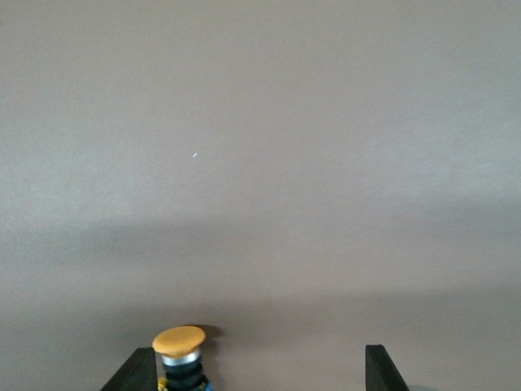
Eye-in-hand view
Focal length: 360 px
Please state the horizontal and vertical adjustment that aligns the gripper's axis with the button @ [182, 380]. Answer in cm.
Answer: Left by 6.5 centimetres, down by 7.0 centimetres.
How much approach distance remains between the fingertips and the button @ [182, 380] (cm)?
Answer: Roughly 9.4 centimetres.
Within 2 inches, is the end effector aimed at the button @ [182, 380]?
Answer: Nope.
